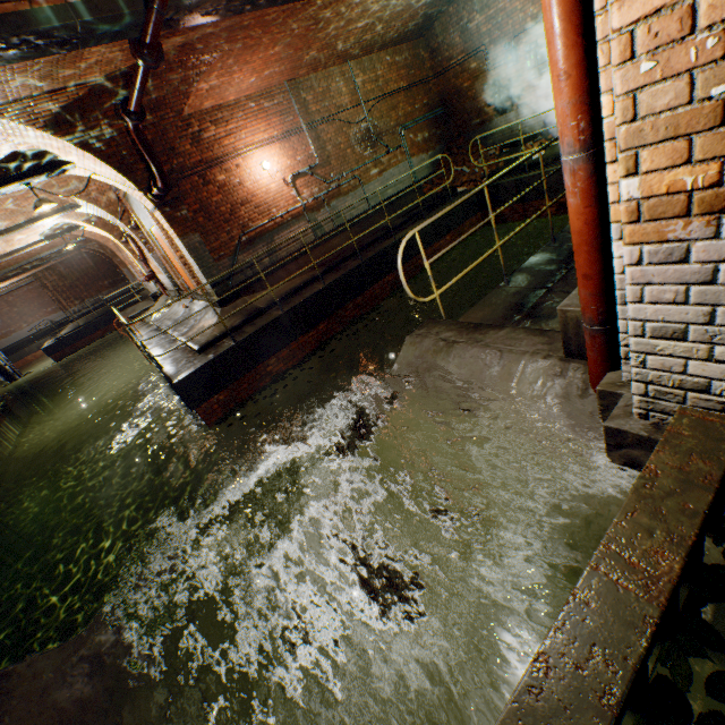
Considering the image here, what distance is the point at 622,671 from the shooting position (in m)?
1.13

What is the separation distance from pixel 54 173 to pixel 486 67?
466 inches

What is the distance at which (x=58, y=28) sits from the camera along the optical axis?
3561 mm

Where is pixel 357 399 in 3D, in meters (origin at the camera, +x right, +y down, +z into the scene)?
(-0.14, 1.00, 9.87)

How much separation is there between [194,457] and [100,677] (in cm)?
1287

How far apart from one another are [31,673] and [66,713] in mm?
485

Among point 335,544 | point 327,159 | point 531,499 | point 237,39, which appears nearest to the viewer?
point 531,499

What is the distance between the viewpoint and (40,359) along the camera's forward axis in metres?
32.5

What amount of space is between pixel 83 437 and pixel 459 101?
89.0 ft

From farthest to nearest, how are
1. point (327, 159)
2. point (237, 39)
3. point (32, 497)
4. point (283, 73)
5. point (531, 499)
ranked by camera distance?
point (32, 497)
point (327, 159)
point (283, 73)
point (237, 39)
point (531, 499)

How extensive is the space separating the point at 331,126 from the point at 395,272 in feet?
15.6

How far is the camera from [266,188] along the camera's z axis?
9703mm

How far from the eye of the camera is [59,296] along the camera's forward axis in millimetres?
26641

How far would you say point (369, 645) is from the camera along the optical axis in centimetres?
215

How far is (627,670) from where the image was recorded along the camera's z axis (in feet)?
3.70

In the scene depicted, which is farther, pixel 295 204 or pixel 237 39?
pixel 295 204

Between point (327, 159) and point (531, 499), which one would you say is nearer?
point (531, 499)

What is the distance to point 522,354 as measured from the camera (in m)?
3.06

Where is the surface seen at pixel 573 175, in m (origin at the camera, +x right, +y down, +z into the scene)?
(1.08, -0.95, 1.85)

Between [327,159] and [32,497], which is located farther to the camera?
[32,497]

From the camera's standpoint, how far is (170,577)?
3.03 m

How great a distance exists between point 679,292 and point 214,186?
983 cm

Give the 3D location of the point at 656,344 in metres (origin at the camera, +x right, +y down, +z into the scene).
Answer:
(1.39, -0.08, 1.71)
